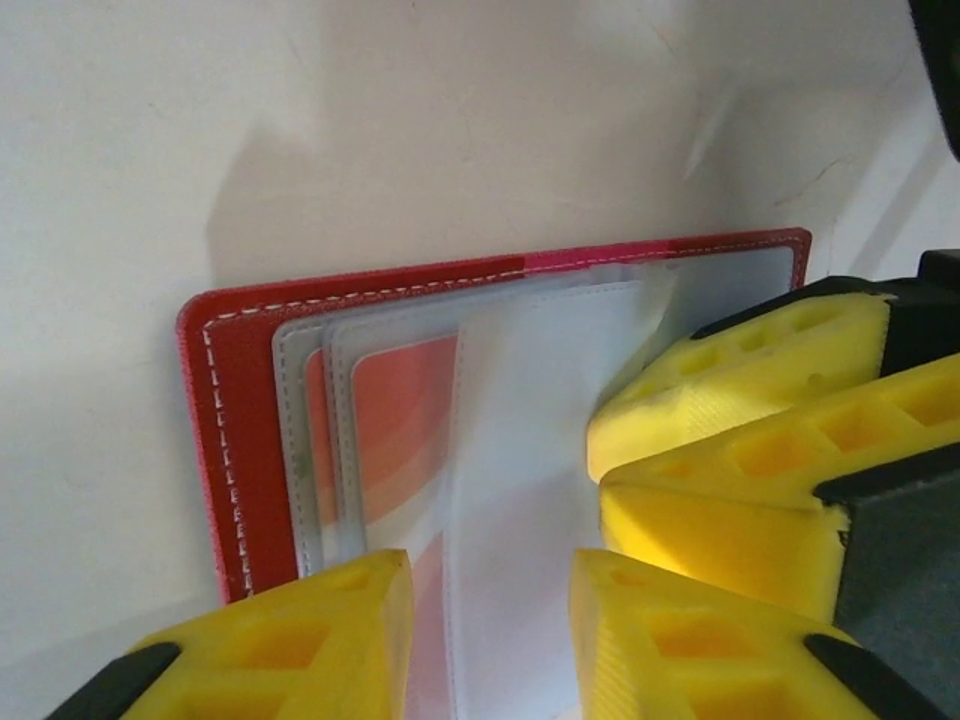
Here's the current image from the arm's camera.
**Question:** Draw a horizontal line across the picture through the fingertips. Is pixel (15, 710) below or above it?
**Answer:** below

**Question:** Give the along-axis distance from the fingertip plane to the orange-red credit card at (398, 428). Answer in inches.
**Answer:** 0.6 inches

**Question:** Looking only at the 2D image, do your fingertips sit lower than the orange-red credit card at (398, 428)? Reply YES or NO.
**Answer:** YES

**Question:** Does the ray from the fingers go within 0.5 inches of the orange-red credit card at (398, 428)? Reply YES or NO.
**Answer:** NO

